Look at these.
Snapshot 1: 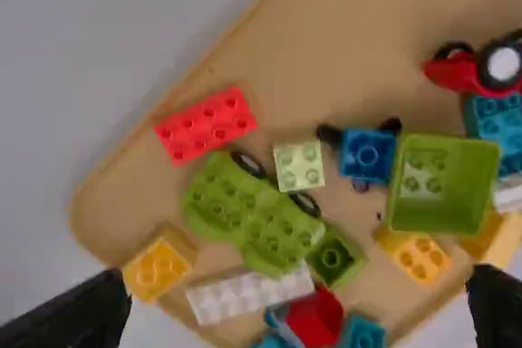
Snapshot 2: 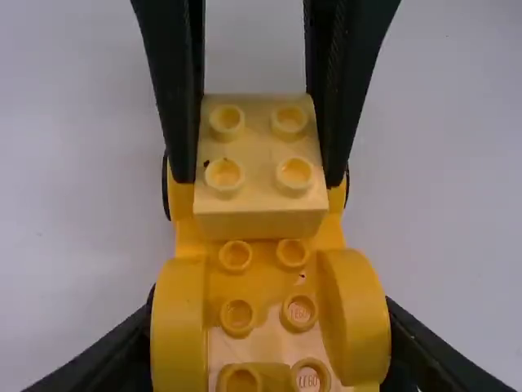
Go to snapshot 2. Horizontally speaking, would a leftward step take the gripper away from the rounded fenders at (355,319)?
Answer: Yes.
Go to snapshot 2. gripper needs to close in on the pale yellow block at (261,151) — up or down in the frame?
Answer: Up.
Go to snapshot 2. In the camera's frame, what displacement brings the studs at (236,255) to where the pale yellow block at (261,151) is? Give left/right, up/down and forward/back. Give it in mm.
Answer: 6 millimetres to the right, then 27 millimetres up, then 4 millimetres back.
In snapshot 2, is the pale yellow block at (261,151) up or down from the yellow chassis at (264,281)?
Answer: Up.
